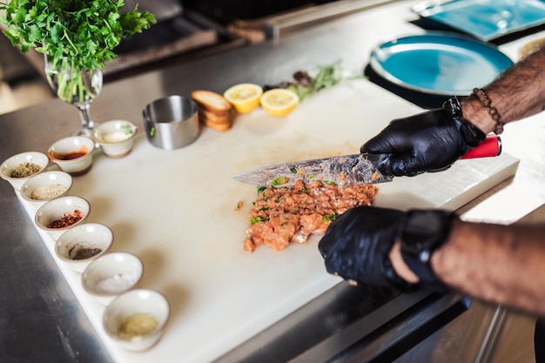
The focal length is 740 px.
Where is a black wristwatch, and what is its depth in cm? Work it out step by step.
Pixel: (424, 241)
Edges: (420, 284), (428, 210)
Size in pixels = √((428 − 420)² + (284 − 210)²) = 74 px
Real size ≈ 7.7 cm
Depth = focal length × real size / size in pixels = 740 × 7.7 / 74 = 77.0 cm
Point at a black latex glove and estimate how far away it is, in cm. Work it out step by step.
Pixel: (425, 141)
Edges: (361, 151), (475, 126)
Size in pixels = √((475 − 361)² + (151 − 126)²) = 117 px
Real size ≈ 15.3 cm
Depth = focal length × real size / size in pixels = 740 × 15.3 / 117 = 96.8 cm
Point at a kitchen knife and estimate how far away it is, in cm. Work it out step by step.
Pixel: (342, 168)
Edges: (235, 178), (499, 150)
Size in pixels = √((499 − 235)² + (178 − 150)²) = 265 px
Real size ≈ 35.1 cm
Depth = focal length × real size / size in pixels = 740 × 35.1 / 265 = 98.0 cm
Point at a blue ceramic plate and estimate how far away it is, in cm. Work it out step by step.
Pixel: (439, 63)
Edges: (371, 60), (512, 63)
Size in pixels = √((512 − 371)² + (63 − 60)²) = 141 px
Real size ≈ 24.6 cm
Depth = focal length × real size / size in pixels = 740 × 24.6 / 141 = 129.1 cm
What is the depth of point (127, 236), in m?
0.92
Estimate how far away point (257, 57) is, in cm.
132.4
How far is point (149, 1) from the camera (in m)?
1.67
